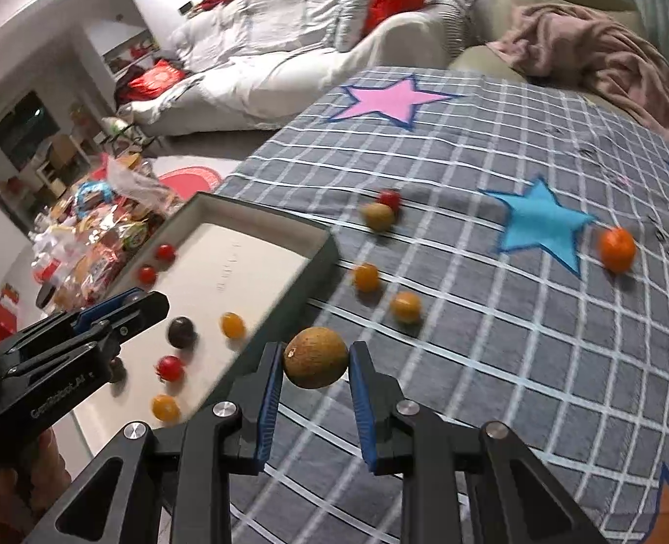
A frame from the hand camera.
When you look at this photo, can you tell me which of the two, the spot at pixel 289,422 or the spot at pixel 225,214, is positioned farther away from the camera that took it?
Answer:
spot at pixel 225,214
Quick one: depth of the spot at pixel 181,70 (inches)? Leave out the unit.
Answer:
76.0
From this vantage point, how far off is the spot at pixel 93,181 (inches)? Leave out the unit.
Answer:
28.0
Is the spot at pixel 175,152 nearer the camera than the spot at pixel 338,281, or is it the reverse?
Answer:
spot at pixel 338,281
